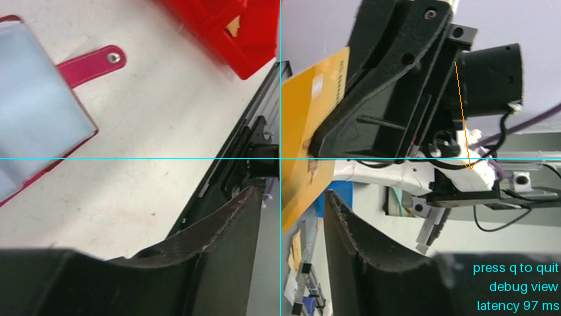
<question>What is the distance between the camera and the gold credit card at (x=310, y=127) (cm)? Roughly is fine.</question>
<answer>14</answer>
